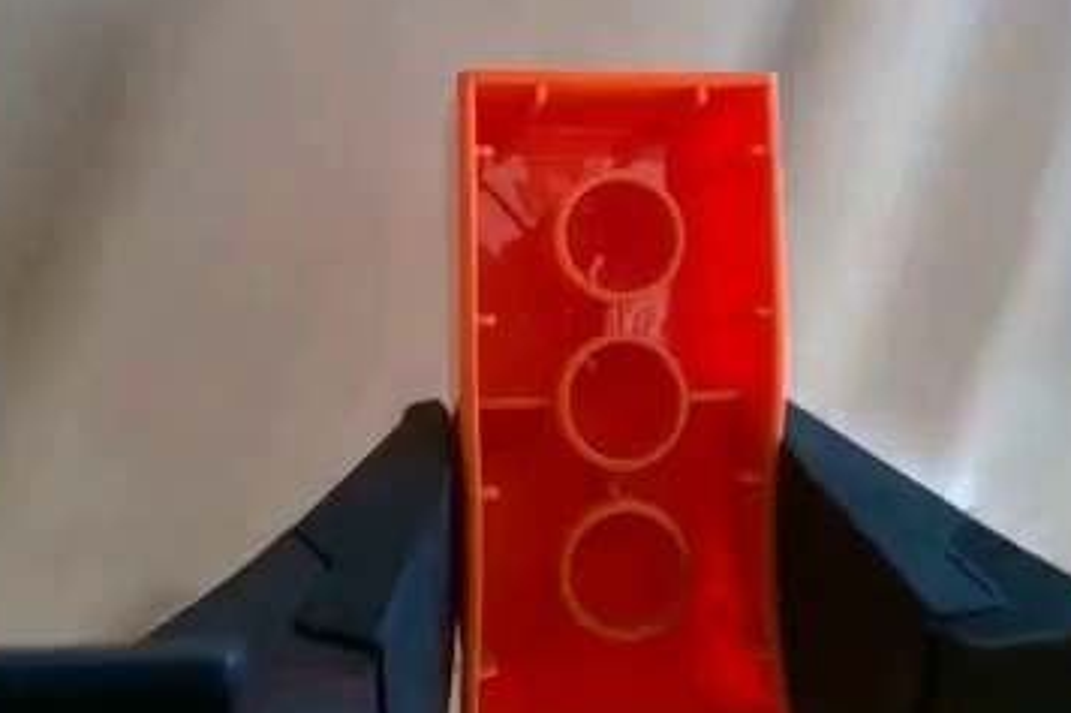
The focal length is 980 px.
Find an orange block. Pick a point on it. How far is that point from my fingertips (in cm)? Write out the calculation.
Where the fingertips would meet: at (596, 446), depth: about 10.9 cm
Orange block: at (624, 287), depth: about 9.2 cm
Ahead = object depth - fingertip depth = 9.2 - 10.9 = -1.7 cm
Right of the fingertips: about 0.1 cm
Down from the fingertips: about -1.8 cm
Straight-line distance = sqrt(ahead^2 + right^2 + down^2) = sqrt((-1.7)^2 + 0.1^2 + (-1.8)^2) = 2.5 cm
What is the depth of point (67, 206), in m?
0.114
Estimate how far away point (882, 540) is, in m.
0.072
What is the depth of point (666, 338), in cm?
9.2
